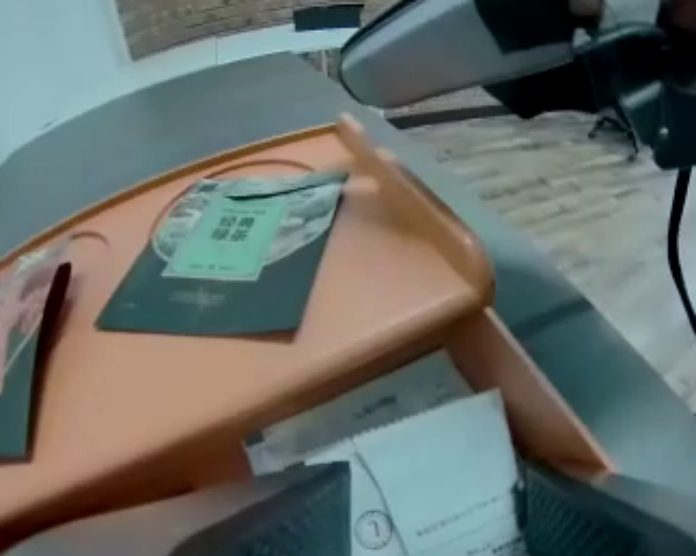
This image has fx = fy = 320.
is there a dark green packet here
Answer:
yes
